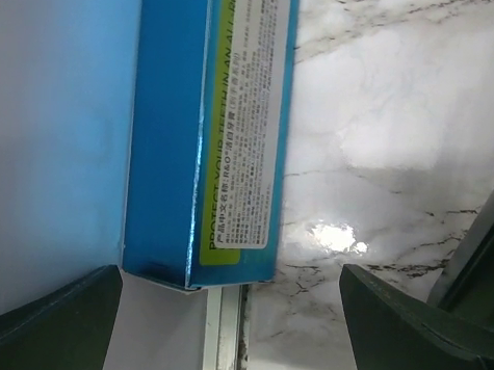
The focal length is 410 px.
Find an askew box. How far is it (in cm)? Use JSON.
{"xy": [217, 27], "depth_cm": 13.4}
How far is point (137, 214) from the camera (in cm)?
15.2
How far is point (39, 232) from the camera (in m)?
0.121
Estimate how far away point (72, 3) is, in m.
0.127
